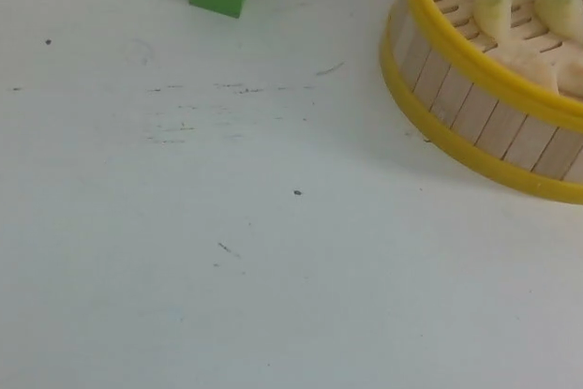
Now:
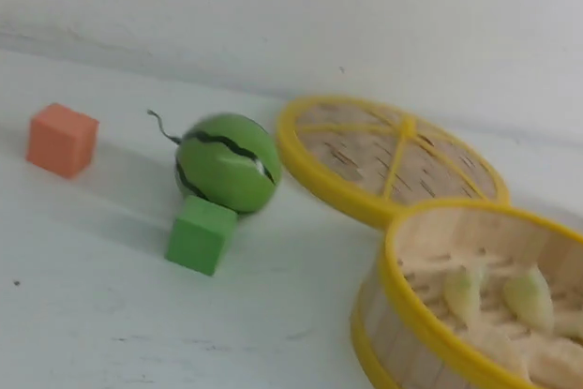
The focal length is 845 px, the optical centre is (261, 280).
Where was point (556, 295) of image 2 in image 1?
out of view
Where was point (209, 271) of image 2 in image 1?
[235, 13]
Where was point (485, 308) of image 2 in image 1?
[516, 24]
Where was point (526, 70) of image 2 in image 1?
out of view
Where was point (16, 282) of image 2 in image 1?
[48, 42]
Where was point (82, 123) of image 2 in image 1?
out of view
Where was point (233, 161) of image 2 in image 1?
out of view
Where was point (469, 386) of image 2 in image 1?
[497, 104]
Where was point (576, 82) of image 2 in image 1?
out of view
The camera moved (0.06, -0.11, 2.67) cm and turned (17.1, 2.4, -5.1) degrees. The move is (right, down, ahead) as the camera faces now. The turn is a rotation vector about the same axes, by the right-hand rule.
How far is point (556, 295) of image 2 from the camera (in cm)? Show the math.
Same point in image 1: out of view, so can't triangulate
Depth by eye ~ 62.6 cm
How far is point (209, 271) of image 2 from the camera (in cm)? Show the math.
Same point in image 1: (235, 13)
Lens distortion: small
Corrected for the turn = (235, 13) rotated by (-17.1, -2.4, 5.1) degrees = (213, 270)
Parallax in x = 213 - 209 = 4 px, too small to triangulate
Depth by eye ~ 56.4 cm
